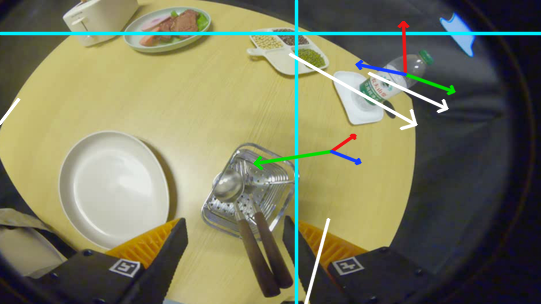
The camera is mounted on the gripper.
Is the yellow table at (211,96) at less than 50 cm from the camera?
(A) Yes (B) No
(A)

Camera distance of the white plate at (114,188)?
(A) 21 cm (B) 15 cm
(A)

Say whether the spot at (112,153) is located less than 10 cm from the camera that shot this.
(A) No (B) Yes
(A)

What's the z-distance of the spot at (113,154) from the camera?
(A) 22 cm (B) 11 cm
(A)

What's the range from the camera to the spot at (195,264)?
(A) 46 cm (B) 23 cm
(B)

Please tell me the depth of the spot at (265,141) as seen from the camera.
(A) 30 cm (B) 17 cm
(A)

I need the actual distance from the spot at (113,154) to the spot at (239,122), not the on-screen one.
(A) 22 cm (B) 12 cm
(A)

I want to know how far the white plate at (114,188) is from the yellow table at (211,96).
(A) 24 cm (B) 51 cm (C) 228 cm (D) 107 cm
(A)

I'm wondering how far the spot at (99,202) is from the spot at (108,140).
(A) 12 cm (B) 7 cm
(A)

